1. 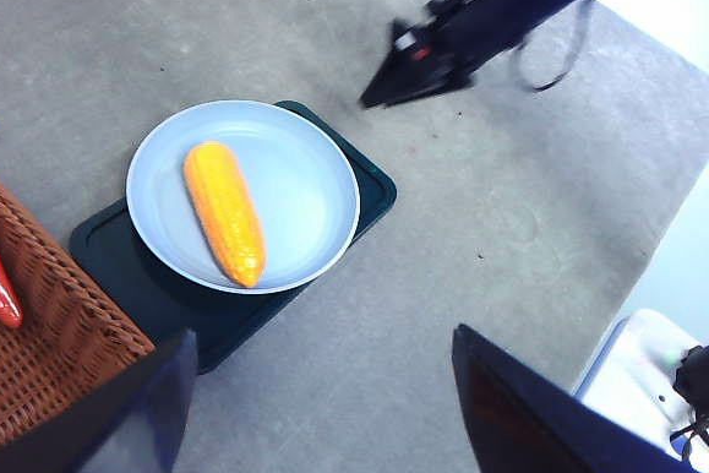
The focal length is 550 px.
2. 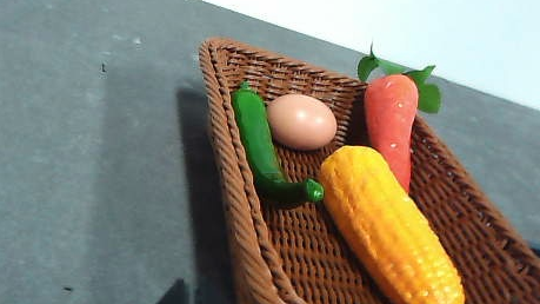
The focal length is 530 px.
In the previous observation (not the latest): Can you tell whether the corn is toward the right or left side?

left

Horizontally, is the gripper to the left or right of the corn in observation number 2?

left

